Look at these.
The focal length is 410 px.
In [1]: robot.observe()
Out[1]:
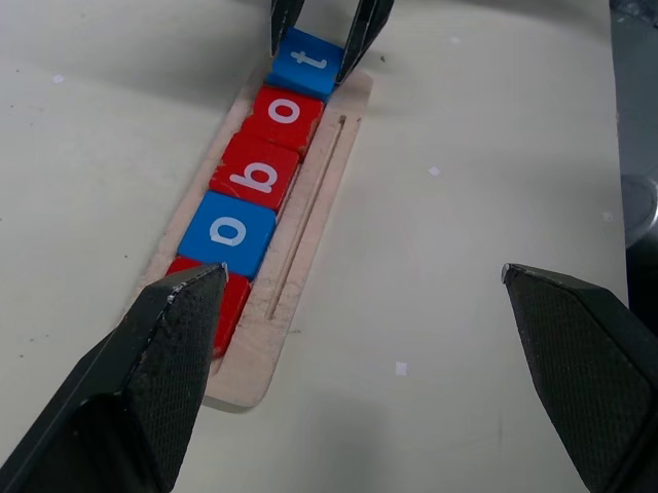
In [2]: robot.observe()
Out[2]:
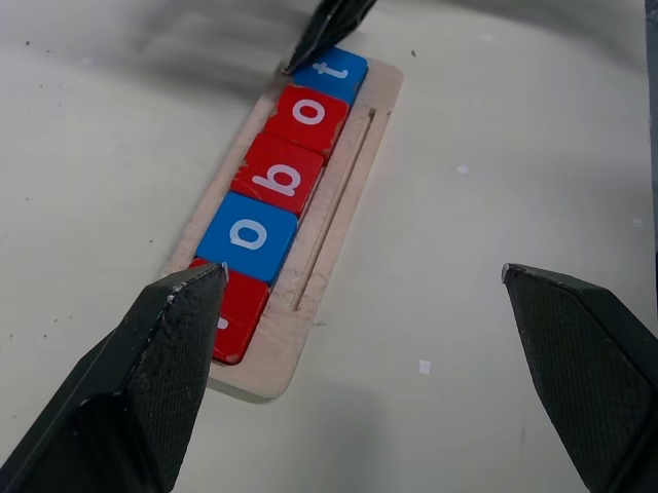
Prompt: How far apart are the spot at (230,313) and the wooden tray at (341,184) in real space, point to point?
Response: 72 mm

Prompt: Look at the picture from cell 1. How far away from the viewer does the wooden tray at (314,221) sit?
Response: 172 mm

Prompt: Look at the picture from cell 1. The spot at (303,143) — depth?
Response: 184 mm

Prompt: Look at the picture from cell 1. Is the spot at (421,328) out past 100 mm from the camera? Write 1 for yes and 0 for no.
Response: 1

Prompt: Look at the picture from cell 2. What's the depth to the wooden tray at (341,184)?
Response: 176 mm

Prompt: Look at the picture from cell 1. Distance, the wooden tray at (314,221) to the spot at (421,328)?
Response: 62 mm

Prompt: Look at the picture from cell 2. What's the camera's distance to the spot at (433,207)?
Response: 179 mm

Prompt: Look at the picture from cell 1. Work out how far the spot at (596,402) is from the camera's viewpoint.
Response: 67 mm

